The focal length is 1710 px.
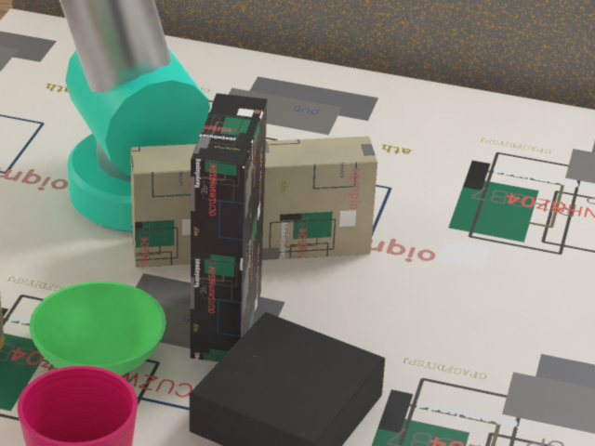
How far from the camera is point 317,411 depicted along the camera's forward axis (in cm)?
116.4

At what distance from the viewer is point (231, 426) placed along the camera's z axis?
1.17 m

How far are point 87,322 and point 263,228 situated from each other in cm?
16.1

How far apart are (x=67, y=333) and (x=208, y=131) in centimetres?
19.9

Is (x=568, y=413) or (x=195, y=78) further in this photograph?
(x=195, y=78)

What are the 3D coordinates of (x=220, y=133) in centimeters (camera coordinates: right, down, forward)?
(-5.3, -6.2, 118.2)

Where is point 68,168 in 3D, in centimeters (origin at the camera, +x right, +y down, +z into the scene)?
(-18.7, -4.4, 139.8)

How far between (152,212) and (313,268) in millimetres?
137

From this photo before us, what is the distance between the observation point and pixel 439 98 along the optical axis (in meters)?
1.57

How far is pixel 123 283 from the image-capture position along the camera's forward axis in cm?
127.6

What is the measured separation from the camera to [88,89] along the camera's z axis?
4.427ft

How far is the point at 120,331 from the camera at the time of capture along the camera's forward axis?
4.178ft

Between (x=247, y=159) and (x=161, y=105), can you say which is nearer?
(x=247, y=159)

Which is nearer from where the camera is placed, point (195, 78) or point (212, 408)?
point (212, 408)

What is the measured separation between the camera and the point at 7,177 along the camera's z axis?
1439 millimetres

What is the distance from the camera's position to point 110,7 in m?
1.27

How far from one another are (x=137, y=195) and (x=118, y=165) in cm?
4.7
